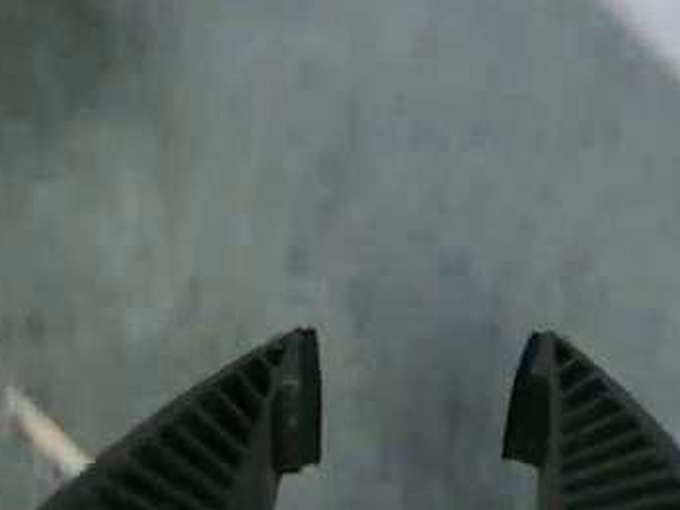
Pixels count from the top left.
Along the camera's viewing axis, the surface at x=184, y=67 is 38 centimetres out.
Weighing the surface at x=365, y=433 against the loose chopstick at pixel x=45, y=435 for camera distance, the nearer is the loose chopstick at pixel x=45, y=435.
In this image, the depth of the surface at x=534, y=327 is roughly 42 centimetres.
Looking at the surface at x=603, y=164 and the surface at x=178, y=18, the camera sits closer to the surface at x=178, y=18.
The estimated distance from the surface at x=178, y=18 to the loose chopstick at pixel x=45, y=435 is 18 centimetres.
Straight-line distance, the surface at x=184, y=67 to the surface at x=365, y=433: 17 centimetres.
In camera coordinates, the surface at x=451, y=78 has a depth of 44 centimetres.
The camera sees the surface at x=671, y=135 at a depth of 49 centimetres.
